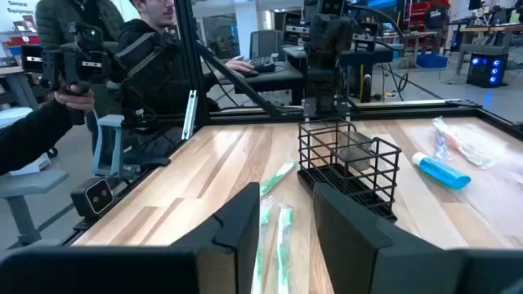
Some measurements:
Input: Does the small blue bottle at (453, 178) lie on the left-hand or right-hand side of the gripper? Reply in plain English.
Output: With respect to the fingers, the small blue bottle at (453, 178) is located on the right.
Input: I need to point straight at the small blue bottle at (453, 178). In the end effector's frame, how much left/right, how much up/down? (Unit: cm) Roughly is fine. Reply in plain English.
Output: To line the gripper up with the small blue bottle at (453, 178) in its own frame, it should move 27 centimetres right and 12 centimetres down.
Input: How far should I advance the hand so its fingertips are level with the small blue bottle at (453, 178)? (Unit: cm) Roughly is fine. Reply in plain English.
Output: Measured along the approach axis, the fingertips are short of the small blue bottle at (453, 178) by 26 centimetres.
